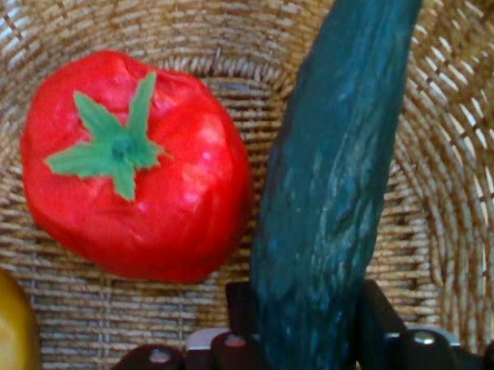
<question>teleop here, will the red tomato fit between the pads at 10 centimetres open?</question>
<answer>Yes.</answer>
<question>Give the depth of the red tomato relative to the camera. A rough figure will do.</question>
<answer>20 centimetres from the camera.</answer>
